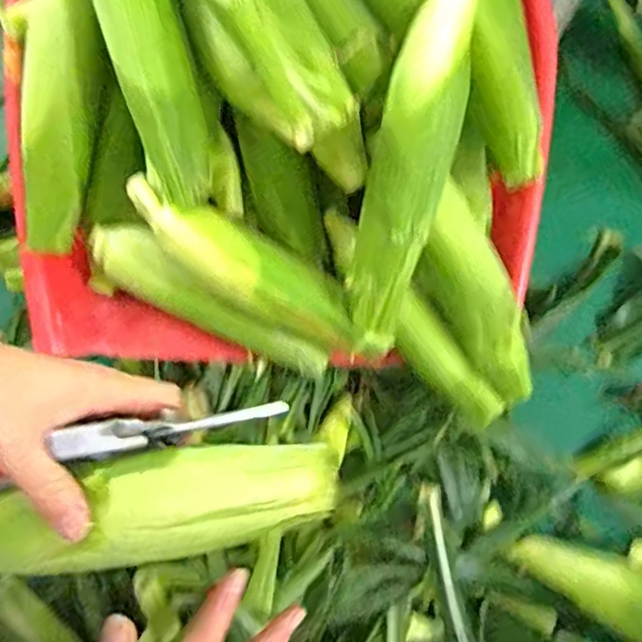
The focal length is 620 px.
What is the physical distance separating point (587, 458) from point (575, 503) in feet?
0.158

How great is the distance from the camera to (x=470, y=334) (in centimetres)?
50.6

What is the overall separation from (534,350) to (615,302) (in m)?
0.107

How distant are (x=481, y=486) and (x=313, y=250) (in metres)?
0.283

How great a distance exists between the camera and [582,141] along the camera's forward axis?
822 mm

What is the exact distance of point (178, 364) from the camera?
1.763 ft

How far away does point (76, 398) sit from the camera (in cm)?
31.7

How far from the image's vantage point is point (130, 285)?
502mm

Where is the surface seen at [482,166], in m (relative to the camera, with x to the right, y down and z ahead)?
(0.137, -0.131, 0.516)

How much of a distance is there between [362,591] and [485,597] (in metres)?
0.116

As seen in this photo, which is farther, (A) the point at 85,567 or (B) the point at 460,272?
(B) the point at 460,272

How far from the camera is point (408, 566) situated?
563 mm

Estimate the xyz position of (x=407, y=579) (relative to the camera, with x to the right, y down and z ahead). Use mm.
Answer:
(76, 227, 561)

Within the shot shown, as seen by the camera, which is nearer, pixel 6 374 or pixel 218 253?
pixel 6 374

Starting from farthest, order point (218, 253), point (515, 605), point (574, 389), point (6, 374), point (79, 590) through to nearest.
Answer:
point (574, 389)
point (515, 605)
point (79, 590)
point (218, 253)
point (6, 374)

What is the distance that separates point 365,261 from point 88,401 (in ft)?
0.714

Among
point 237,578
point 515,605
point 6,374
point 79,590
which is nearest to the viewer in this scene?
point 6,374

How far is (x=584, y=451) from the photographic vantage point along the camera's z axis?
62.6 centimetres

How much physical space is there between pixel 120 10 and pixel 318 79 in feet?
0.502

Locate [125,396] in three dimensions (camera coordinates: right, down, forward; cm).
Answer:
(-10.4, 4.0, 32.9)

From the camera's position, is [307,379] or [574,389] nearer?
[307,379]

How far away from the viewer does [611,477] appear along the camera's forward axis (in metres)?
0.628

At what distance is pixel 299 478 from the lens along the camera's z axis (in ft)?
0.931
